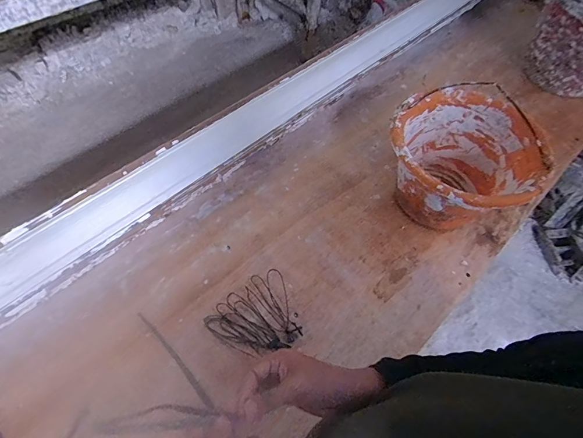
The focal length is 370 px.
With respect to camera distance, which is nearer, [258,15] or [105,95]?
[105,95]

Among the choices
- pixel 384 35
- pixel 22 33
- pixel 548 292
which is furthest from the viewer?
pixel 22 33

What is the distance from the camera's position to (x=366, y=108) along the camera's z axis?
2.808 ft

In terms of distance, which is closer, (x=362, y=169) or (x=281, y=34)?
(x=362, y=169)

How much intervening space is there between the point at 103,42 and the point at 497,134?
7.511 ft

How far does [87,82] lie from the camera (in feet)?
6.761

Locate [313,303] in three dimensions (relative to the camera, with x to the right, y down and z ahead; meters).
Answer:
(0.036, 0.138, 0.602)

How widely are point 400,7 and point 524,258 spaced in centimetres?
139.9

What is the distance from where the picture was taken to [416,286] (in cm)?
62.7

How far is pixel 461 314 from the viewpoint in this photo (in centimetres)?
141.8

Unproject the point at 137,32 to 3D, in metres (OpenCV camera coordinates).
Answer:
(-0.947, -1.143, 2.260)

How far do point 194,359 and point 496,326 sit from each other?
1.255 metres

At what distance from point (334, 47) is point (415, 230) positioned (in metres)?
0.541

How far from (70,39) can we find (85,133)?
0.619 meters

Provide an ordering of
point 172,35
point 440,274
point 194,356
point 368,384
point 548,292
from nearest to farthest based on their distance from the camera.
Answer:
1. point 368,384
2. point 194,356
3. point 440,274
4. point 548,292
5. point 172,35

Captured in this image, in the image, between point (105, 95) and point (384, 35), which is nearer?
point (384, 35)

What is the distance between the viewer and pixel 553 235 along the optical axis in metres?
1.545

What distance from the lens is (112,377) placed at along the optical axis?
1.711ft

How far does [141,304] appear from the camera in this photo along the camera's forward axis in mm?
580

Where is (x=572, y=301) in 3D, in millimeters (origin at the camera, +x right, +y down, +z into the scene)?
(1090, 319, 1429)

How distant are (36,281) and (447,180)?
2.441ft

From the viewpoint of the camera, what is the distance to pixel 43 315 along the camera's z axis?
562 millimetres

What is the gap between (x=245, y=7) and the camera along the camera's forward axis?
2413 millimetres
